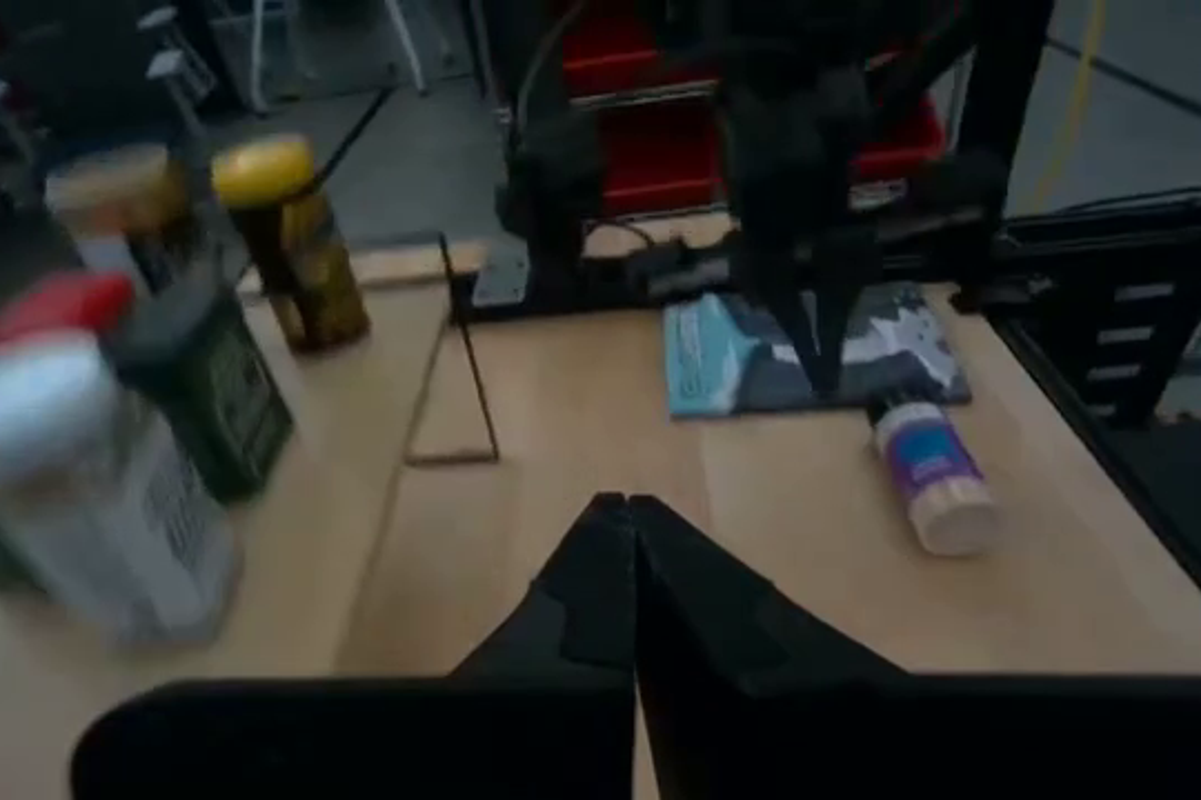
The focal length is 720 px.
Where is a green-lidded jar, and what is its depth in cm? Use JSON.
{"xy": [185, 354], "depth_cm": 27.1}
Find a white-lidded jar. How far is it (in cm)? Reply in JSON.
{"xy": [926, 456], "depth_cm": 42.1}
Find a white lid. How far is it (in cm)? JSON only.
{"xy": [25, 401], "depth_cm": 19.9}
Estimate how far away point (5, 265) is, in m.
3.124
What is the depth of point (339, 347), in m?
0.405
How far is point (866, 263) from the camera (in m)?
0.368
